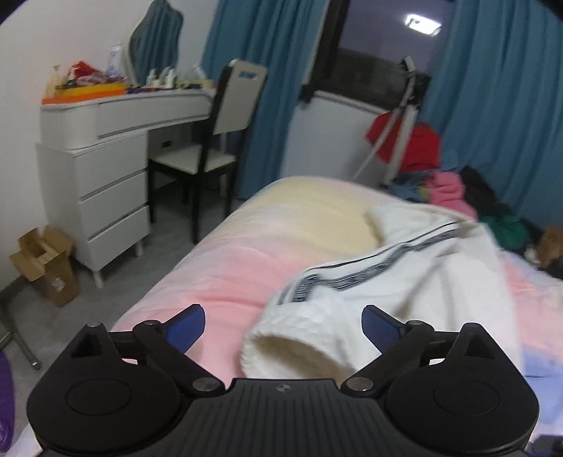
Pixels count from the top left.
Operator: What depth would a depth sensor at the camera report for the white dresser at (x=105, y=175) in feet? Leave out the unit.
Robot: 2.7
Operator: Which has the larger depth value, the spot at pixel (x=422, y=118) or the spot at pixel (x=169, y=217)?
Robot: spot at pixel (x=169, y=217)
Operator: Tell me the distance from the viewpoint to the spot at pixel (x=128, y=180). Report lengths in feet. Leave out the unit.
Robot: 3.2
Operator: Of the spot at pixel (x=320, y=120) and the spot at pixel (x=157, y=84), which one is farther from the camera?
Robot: spot at pixel (x=320, y=120)
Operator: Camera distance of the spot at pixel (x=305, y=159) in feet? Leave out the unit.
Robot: 6.0
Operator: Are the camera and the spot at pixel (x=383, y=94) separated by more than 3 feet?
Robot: yes
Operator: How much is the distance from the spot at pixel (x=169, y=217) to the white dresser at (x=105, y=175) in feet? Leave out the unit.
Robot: 2.6
